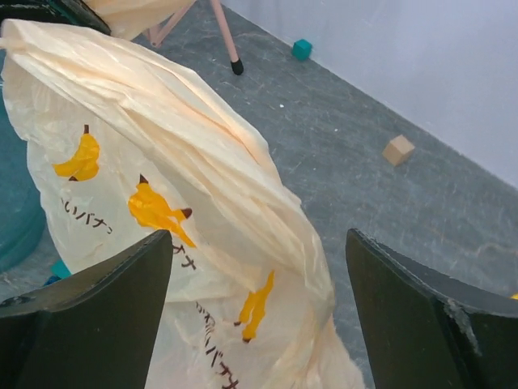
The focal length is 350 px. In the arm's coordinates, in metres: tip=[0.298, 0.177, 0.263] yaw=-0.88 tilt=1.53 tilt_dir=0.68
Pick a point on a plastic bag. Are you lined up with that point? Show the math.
Plastic bag: at (114, 101)
Spot straight below the gripper: (259, 235)
Gap right in the image: about -0.063 m
Gap up in the image: about 0.034 m
Image right, in the arm's axes = (cos(yaw), sin(yaw)) = (cos(-0.88), sin(-0.88)) = (0.637, -0.771)
Image up, in the arm's axes = (-sin(yaw), cos(yaw)) = (0.771, 0.637)
Move = gap right * image right + gap up * image up = -0.063 * (0.637, -0.771) + 0.034 * (0.771, 0.637) = (-0.014, 0.070) m
New position = tip + move = (0.298, 0.177) + (-0.014, 0.070) = (0.284, 0.247) m
Length of the move = sqrt((-0.014)^2 + 0.070^2) = 0.071 m
Lined up (within 0.02 m)? 0.071 >= 0.02, so no
